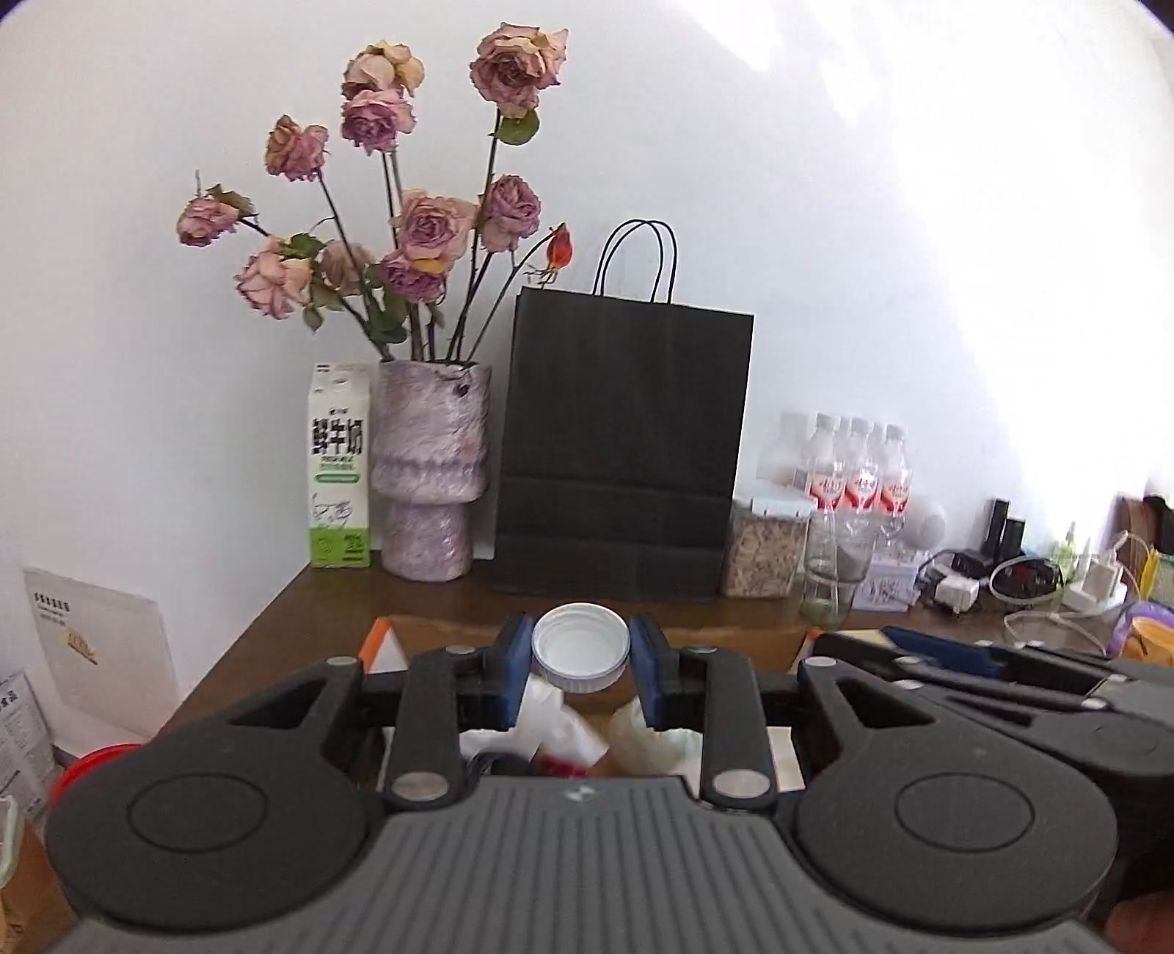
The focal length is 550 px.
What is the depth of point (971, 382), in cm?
70.4
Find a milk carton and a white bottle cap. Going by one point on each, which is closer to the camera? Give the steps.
Milk carton: pixel (340, 392), depth: about 55.8 cm
White bottle cap: pixel (580, 643), depth: about 13.5 cm
Compare the depths: 13.5 < 55.8
Answer: white bottle cap
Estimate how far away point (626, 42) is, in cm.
55.2
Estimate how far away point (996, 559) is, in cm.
73.5
